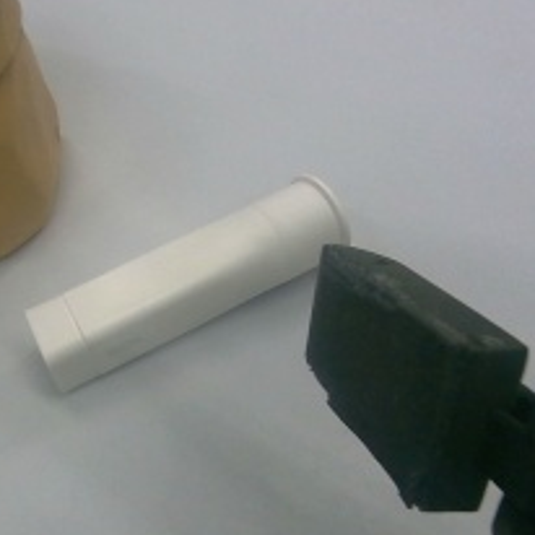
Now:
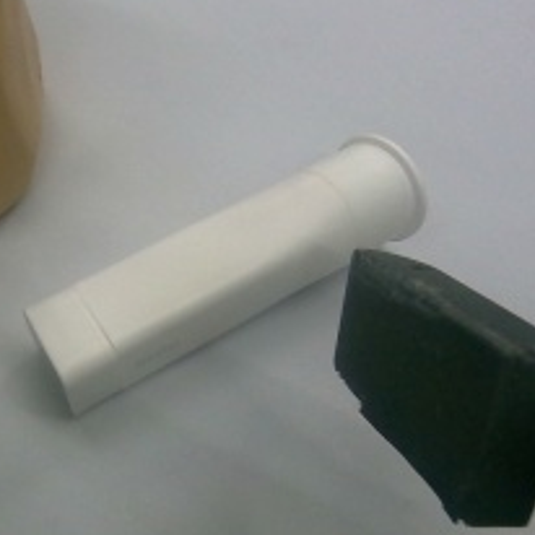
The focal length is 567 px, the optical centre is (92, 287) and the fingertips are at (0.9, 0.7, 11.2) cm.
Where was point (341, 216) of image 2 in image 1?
[272, 241]
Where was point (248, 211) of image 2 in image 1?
[199, 237]
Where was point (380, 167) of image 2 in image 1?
[308, 202]
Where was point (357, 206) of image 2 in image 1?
[285, 233]
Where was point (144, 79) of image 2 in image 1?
[149, 128]
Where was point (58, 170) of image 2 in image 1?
[73, 203]
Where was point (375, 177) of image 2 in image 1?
[302, 211]
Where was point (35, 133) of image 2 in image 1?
[51, 178]
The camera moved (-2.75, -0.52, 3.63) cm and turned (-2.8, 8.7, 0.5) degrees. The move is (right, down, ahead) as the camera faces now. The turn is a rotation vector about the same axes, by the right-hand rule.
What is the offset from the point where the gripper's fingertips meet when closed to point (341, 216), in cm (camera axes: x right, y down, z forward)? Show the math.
In image 1: (272, 241)
Lens distortion: small
With the camera's turn undone = (272, 241) rotated by (2.8, -8.7, -0.5) degrees = (181, 214)
Shift in x = 181 - 341 = -160 px
Pixels from centre = 181 - 92 = 89 px
Depth = (focal length × move right - pixels from centre × move ahead) / shift = (567 × (-2.75) - 89 × 3.63) / (-160) = (-1559.25 - 323.07) / (-160) = -1882.32 / (-160) = 11.8 cm
Right of the camera = (x - centre x) × depth / focal length = (341 - 92) × 11.8 / 567 = 5.2 cm
Down from the camera = (y - centre y) × depth / focal length = (216 - 287) × 11.8 / 567 = -1.5 cm
Offset = (right, down, depth) - fingertips = (5.2, -1.5, 11.8) - (0.9, 0.7, 11.2) = (4.3, -2.2, 0.6) cm
Between the fingers? no
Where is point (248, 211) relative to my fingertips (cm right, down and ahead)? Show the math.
In image 1: (199, 237)
Lens distortion: small
With the camera's turn undone = (199, 237) rotated by (2.8, -8.7, -0.5) degrees = (111, 209)
Shift in x = 111 - 248 = -137 px
Pixels from centre = 111 - 92 = 19 px
Depth = (focal length × move right - pixels from centre × move ahead) / shift = (567 × (-2.75) - 19 × 3.63) / (-137) = (-1559.25 - 68.97) / (-137) = -1628.22 / (-137) = 11.9 cm
Right of the camera = (x - centre x) × depth / focal length = (248 - 92) × 11.9 / 567 = 3.3 cm
Down from the camera = (y - centre y) × depth / focal length = (211 - 287) × 11.9 / 567 = -1.6 cm
Offset = (right, down, depth) - fingertips = (3.3, -1.6, 11.9) - (0.9, 0.7, 11.2) = (2.4, -2.3, 0.7) cm
Between the fingers? no
